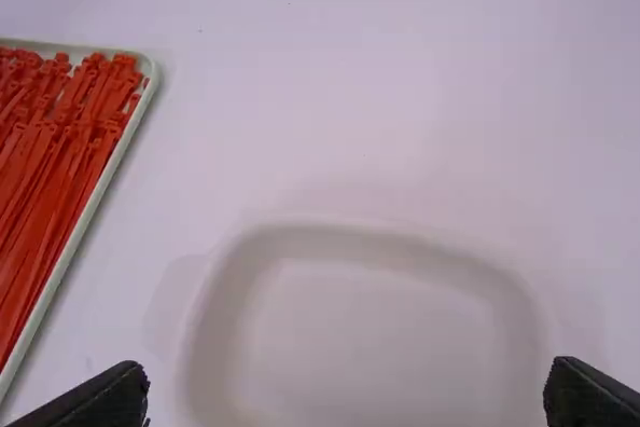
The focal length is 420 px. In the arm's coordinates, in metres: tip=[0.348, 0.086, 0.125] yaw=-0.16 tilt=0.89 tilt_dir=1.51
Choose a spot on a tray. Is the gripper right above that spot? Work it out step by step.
Tray: pixel (46, 50)
Going straight down, the gripper lands at: (384, 405)
Error right in the image ≈ -0.296 m
Error up in the image ≈ 0.304 m
Image right, in the arm's axes = (cos(yaw), sin(yaw)) = (cos(-0.16), sin(-0.16)) = (0.987, -0.159)
Image up, in the arm's axes = (-sin(yaw), cos(yaw)) = (0.159, 0.987)
Move = error right · image right + error up · image up = -0.296 · (0.987, -0.159) + 0.304 · (0.159, 0.987) = (-0.244, 0.347) m
Goal = tip + move = (0.348, 0.086) + (-0.244, 0.347) = (0.104, 0.433) m
Distance to move = √((-0.244)² + 0.347²) = 0.424 m
Lined up (within 0.02 m)? 0.424 ≥ 0.02, so no
